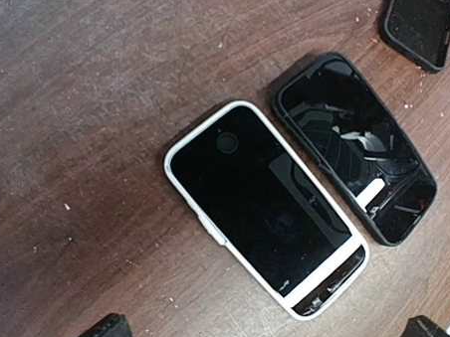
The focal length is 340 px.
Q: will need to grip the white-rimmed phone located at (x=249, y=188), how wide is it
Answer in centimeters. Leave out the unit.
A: 7.6
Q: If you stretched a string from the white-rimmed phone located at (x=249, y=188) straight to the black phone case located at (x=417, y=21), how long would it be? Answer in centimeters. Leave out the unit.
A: 24.1
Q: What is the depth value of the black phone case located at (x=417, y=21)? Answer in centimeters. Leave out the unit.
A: 29.3
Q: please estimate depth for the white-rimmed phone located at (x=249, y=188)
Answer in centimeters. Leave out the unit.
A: 21.9
